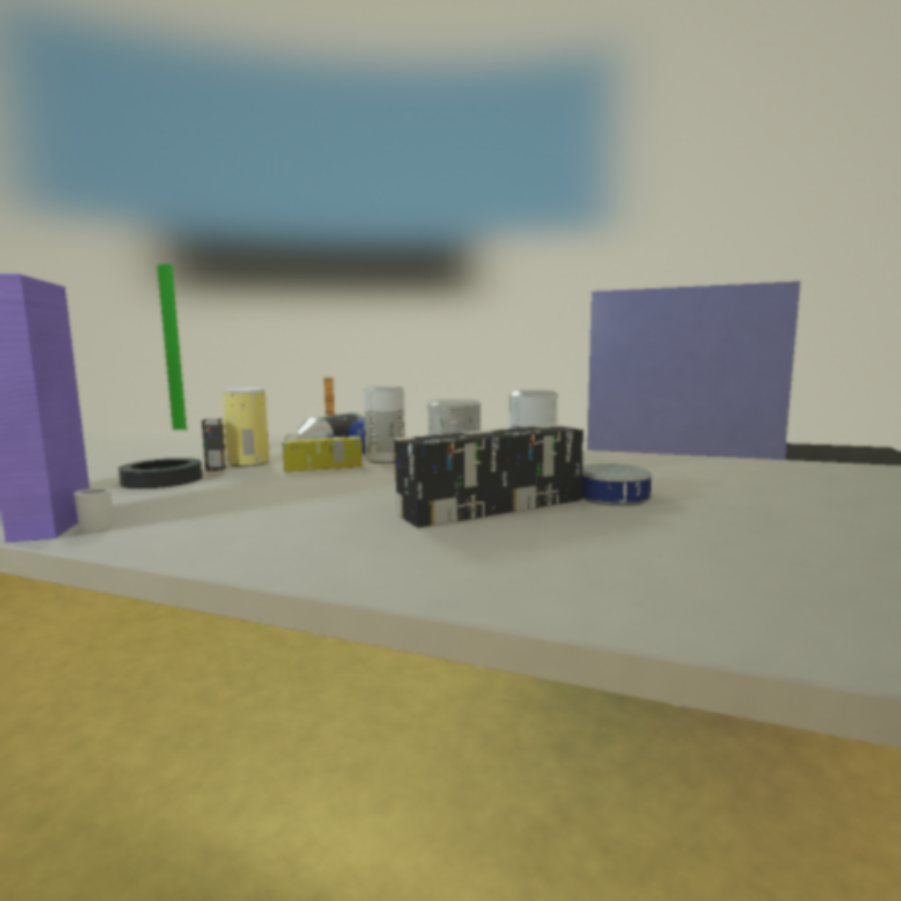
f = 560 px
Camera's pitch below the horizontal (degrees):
10 degrees
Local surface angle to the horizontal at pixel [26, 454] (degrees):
90 degrees
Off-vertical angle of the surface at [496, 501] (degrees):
0 degrees
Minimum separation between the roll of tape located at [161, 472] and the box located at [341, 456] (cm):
11 cm
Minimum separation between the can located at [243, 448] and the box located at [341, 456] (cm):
5 cm
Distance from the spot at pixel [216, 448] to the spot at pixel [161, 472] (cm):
12 cm
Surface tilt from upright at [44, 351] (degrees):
0 degrees
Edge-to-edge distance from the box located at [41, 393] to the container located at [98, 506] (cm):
1 cm
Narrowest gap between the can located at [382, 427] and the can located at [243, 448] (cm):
16 cm
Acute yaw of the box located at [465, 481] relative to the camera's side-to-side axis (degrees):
28 degrees
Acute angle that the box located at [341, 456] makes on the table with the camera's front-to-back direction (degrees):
74 degrees
